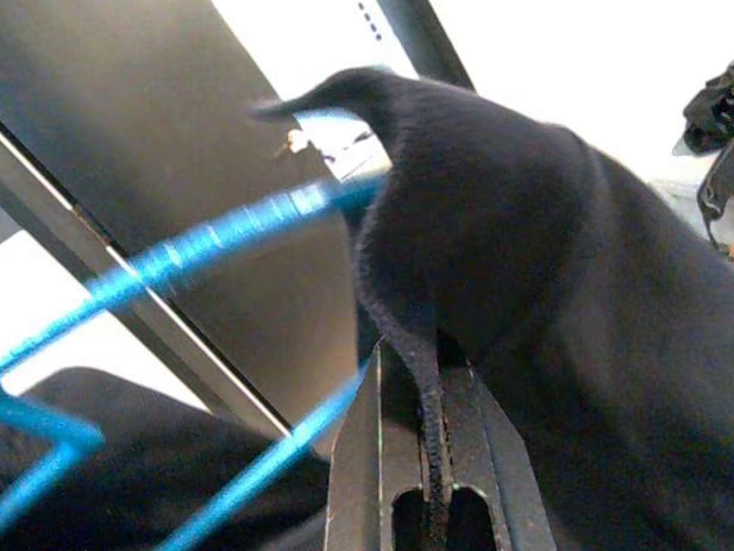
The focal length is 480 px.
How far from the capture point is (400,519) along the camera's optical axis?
0.063 metres

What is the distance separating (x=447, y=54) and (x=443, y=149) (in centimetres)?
91.0

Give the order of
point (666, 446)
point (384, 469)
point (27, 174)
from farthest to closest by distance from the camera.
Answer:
1. point (27, 174)
2. point (666, 446)
3. point (384, 469)

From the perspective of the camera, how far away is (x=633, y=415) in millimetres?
92

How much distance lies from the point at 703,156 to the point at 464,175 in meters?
1.052

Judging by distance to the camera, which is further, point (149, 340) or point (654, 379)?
point (149, 340)

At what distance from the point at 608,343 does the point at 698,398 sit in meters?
0.018

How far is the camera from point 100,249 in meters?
0.892

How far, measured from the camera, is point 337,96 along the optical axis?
0.276 feet

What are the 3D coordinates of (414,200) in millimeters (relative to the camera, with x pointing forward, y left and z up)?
(75, -7, 12)

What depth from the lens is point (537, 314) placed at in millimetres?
96

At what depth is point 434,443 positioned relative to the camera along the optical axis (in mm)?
69

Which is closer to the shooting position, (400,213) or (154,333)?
(400,213)

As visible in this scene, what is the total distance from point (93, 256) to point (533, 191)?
3.084 ft

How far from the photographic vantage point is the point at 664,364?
9.1 cm

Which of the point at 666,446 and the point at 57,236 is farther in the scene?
the point at 57,236

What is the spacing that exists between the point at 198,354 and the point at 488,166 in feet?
3.206

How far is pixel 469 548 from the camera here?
0.064 metres

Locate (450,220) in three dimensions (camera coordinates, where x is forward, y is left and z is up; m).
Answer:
(0.080, -0.014, 0.009)

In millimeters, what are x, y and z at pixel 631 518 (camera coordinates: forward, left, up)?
(95, -52, -48)

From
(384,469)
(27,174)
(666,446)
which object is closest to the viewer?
(384,469)

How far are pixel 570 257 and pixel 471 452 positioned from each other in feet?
0.150

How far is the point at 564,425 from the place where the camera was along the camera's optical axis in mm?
98
